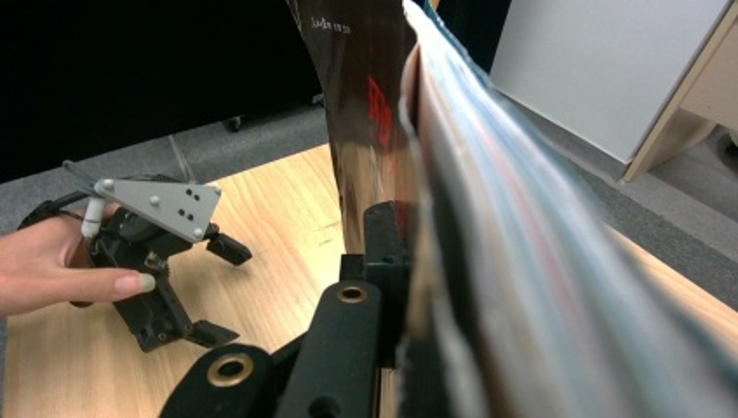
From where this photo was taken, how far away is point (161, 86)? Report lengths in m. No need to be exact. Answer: Looks like 1.3 m.
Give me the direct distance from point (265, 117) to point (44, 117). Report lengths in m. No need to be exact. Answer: It's about 0.8 m.
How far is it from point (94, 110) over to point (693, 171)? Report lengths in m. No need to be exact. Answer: The distance is about 2.2 m.
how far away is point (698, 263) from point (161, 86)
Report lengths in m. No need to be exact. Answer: Around 1.9 m.
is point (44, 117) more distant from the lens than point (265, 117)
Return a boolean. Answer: False
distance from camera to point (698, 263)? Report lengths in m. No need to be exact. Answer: Somewhere near 1.2 m.
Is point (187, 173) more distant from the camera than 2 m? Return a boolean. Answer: False
